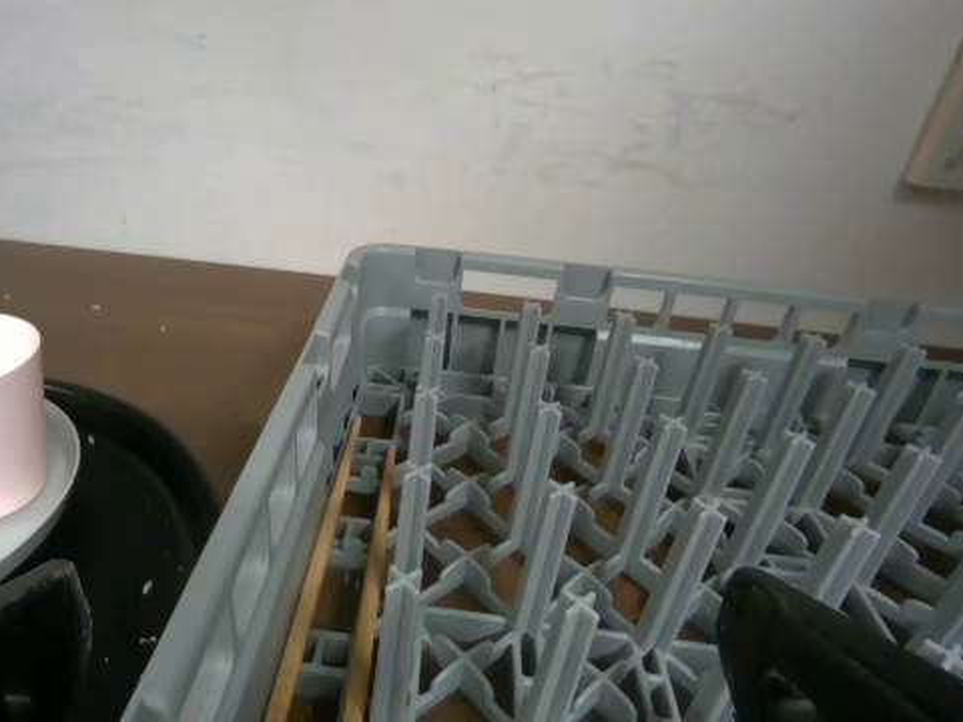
### Determine the left-right offset of the wooden stick at pixel <289, 668> from the fingertips. No need to be exact.
left by 0.04m

### Tell me the distance from the viewpoint to the wooden stick at pixel <289, 668>. No need to be exact.
about 0.25m

### wrist view, how much up or down to line the jaws with the wooden stick at pixel <289, 668>? No need to be exact.
down by 0.14m

